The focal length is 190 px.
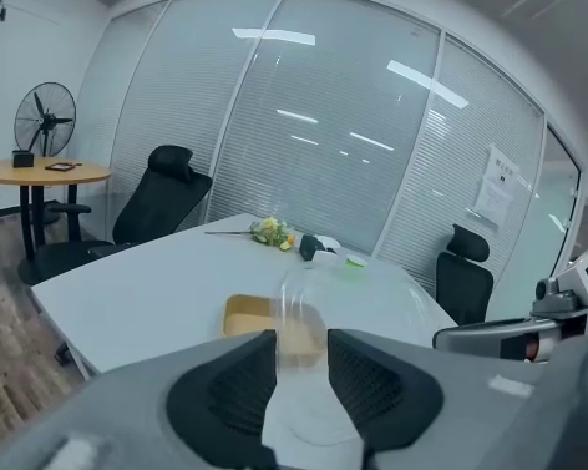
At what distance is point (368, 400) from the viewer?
71mm

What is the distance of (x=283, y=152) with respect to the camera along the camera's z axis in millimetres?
1004

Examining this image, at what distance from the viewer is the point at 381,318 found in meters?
0.438

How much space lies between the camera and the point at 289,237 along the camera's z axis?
687mm

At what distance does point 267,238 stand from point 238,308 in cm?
39.3

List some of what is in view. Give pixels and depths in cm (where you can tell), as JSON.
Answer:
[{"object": "tray", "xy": [249, 314], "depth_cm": 30.3}, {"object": "clear plastic lid", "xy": [303, 307]}]

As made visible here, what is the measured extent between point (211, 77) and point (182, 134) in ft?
1.329

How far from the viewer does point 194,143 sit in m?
1.047

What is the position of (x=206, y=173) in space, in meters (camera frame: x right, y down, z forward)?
(-0.540, -0.378, 1.076)

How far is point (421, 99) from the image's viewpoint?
0.826 metres

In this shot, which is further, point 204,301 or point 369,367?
point 204,301

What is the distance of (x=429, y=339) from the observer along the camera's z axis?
38.6 centimetres

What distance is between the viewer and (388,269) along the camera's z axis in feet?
2.920

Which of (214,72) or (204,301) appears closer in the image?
(204,301)

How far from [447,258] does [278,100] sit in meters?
1.265

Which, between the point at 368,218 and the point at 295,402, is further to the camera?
the point at 368,218

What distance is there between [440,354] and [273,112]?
1.182 meters

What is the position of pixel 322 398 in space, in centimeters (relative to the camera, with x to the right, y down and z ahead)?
(3.7, 21.9, 20.2)
